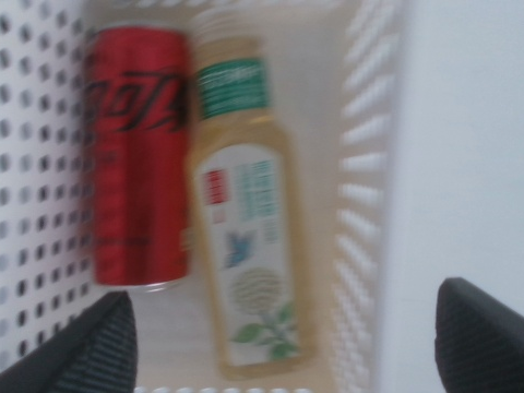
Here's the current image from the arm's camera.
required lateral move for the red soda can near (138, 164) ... Left
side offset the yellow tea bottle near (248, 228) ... Left 0.6 inches
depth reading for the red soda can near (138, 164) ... 9.6 inches
